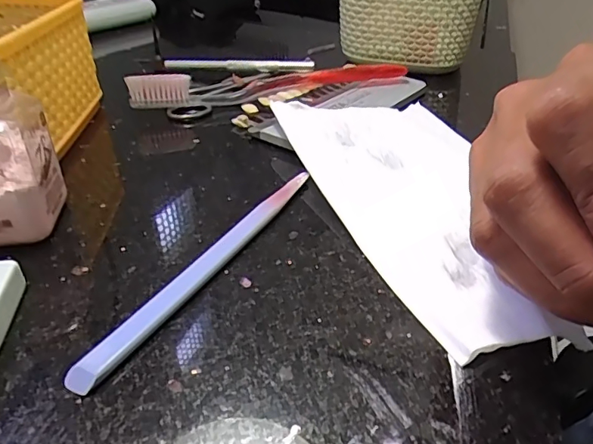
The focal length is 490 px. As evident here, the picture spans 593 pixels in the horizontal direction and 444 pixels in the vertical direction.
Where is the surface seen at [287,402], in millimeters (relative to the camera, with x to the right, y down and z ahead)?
(-2, 51, 138)

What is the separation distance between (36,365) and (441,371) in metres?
0.120

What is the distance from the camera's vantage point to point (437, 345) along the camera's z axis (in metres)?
0.154

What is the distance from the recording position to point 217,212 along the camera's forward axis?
0.222 meters

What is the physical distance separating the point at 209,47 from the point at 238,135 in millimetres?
487

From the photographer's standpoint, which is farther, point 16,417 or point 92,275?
point 92,275

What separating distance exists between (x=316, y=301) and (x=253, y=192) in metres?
0.083

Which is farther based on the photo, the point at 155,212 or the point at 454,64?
the point at 454,64

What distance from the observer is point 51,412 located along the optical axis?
0.136 meters

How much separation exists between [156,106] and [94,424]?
21.8cm

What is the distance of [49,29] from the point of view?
25.0cm

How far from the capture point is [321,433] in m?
0.130

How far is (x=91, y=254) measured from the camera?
19.4cm

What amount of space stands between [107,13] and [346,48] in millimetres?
263

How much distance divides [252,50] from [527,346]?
2.338 ft

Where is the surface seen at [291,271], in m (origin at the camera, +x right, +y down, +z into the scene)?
(-0.002, 0.019, 0.186)

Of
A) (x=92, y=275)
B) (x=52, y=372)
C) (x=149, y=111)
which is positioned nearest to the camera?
(x=52, y=372)

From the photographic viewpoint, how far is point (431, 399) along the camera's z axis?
0.138 meters

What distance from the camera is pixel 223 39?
69.1 cm

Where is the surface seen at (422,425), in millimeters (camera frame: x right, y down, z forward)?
(34, 55, 131)

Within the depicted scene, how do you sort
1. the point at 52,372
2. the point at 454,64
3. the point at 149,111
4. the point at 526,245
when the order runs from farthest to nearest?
the point at 454,64 > the point at 149,111 > the point at 52,372 > the point at 526,245

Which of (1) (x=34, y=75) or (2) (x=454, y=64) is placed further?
(2) (x=454, y=64)

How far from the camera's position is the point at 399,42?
14.92 inches
